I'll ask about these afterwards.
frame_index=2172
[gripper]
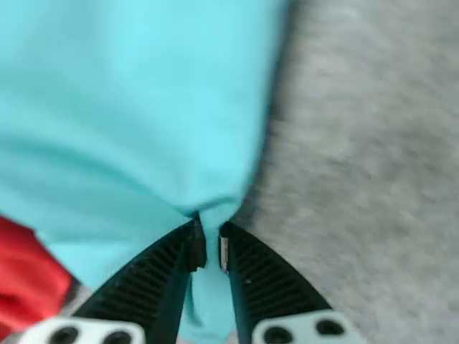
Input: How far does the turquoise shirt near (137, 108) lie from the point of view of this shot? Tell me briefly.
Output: Depth: 0.13 m.
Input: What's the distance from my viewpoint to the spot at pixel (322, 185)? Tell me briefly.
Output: 0.13 m from the camera.
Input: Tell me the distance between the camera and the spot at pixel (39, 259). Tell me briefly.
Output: 0.14 m from the camera.
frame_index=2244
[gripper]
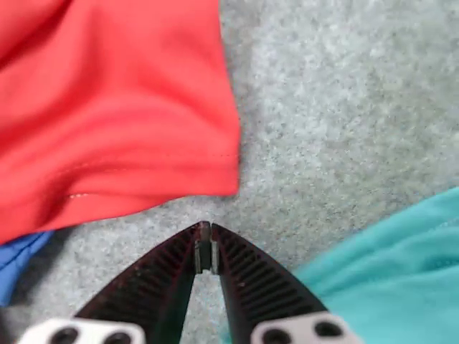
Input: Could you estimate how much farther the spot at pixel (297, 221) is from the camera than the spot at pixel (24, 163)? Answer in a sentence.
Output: I'd say 0.03 m.
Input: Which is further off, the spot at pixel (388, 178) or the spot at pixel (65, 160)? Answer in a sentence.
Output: The more distant is the spot at pixel (388, 178).
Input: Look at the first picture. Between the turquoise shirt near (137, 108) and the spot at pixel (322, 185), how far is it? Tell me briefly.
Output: Straight line: 0.08 m.
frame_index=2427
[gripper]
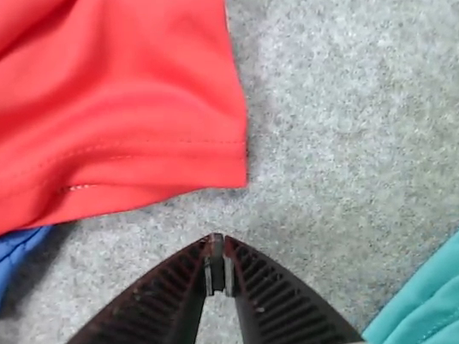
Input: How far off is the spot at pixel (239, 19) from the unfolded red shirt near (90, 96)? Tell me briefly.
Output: Looks like 0.06 m.
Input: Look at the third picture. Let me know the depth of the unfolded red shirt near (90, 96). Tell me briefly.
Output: 0.13 m or so.
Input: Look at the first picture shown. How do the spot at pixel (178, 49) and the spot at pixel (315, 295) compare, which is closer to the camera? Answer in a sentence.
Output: That's the spot at pixel (315, 295).
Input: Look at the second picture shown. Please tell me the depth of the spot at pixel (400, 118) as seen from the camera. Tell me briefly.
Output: Estimated at 0.13 m.
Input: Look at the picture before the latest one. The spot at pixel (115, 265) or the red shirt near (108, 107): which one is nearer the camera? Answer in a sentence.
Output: The red shirt near (108, 107) is nearer the lens.
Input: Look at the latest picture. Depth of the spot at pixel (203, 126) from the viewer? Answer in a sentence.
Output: The depth is 0.13 m.
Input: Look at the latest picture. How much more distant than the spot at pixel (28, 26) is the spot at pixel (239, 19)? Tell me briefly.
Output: 0.03 m.
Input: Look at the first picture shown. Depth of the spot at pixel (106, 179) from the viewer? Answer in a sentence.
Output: It's about 0.13 m away.
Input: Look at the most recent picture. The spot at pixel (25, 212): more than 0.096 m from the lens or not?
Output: Yes.
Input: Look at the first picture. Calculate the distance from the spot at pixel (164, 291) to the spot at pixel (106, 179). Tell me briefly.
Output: About 0.06 m.
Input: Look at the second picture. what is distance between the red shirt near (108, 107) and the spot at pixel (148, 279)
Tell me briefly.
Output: About 0.06 m.
